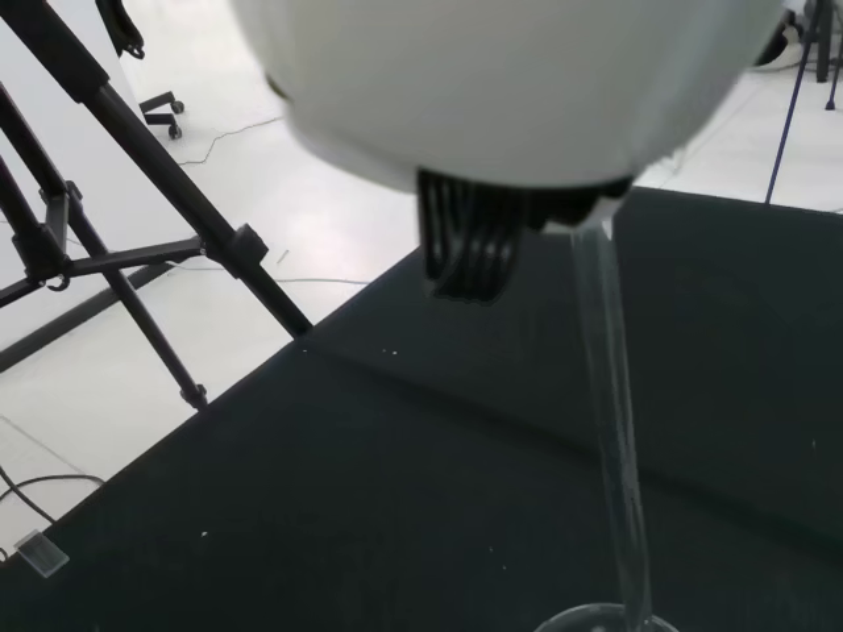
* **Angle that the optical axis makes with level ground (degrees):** 33
